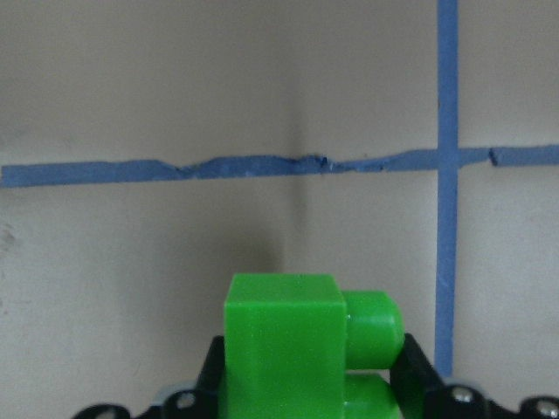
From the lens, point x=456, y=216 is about 0.201m away.
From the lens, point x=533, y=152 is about 0.199m away.
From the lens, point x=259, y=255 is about 0.198m away.
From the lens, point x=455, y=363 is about 0.212m away.
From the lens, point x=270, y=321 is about 0.128m away.
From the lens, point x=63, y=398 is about 0.202m away.
